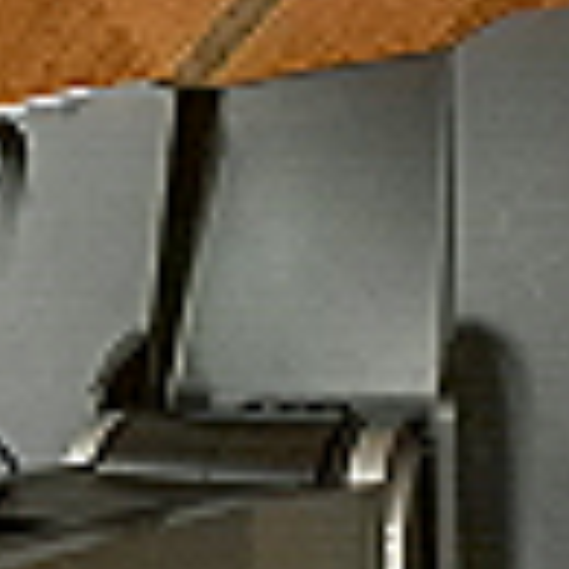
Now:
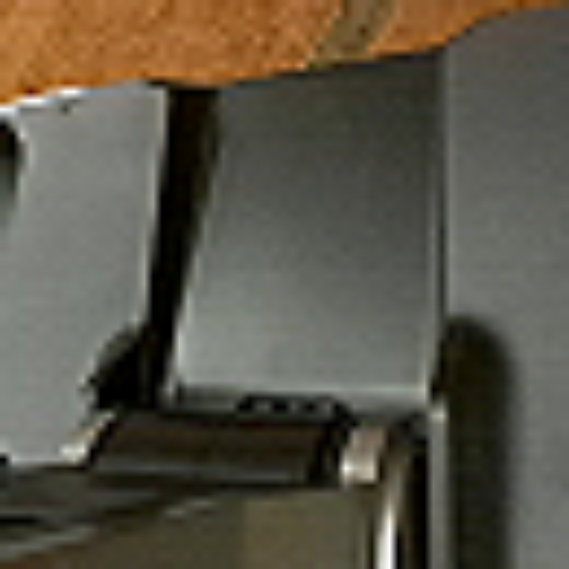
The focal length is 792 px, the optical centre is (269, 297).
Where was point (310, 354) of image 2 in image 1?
[319, 346]
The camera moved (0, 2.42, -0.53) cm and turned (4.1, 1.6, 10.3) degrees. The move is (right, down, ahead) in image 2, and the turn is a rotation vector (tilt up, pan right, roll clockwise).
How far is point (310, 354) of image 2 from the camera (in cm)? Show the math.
In image 1: (319, 346)
Lens distortion: small
Corrected for the turn = (319, 346) rotated by (-4.1, -1.6, -10.3) degrees = (310, 395)
Disparity in y = 395 - 354 = 41 px
Pixels from centre = 395 - 297 = 98 px
Depth = (focal length * move down - pixels from centre * move ahead) / disparity = (792 * 2.42 - 98 * (-0.53)) / 41 = (1916.64 - (-51.94)) / 41 = 1968.58 / 41 = 48.0 cm
